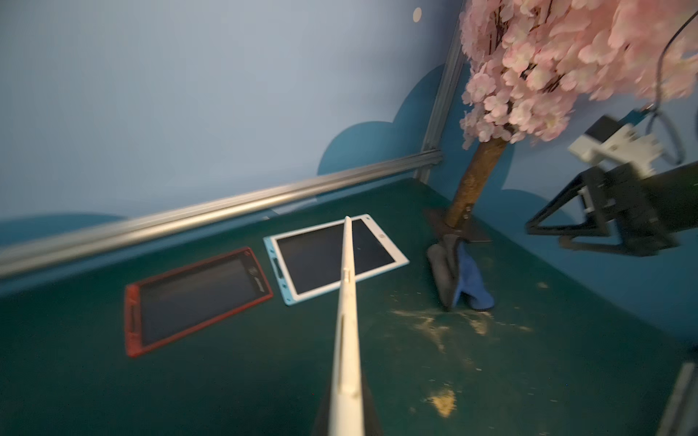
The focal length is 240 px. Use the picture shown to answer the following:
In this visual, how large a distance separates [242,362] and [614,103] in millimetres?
761

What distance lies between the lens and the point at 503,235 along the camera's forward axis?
2.087 feet

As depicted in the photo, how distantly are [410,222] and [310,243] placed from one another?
271 millimetres

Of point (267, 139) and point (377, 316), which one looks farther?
point (267, 139)

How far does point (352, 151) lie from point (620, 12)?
0.472 metres

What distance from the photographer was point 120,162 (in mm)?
404

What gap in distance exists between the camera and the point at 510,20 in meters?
0.386

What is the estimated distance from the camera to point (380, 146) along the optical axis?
2.274 ft

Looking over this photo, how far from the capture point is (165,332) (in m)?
0.384

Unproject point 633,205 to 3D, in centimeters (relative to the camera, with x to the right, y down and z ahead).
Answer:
(26.6, -2.8, 22.5)

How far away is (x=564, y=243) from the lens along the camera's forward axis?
0.300 meters

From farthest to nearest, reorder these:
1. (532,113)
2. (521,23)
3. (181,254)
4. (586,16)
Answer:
1. (181,254)
2. (532,113)
3. (521,23)
4. (586,16)

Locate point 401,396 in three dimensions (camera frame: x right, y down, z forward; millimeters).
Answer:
(82, 213, 349)

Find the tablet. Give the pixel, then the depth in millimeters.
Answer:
[314, 259], 513 millimeters

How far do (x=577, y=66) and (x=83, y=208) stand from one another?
0.791m

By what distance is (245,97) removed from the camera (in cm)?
44.6

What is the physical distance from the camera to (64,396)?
1.031 ft

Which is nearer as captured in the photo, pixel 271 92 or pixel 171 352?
pixel 171 352
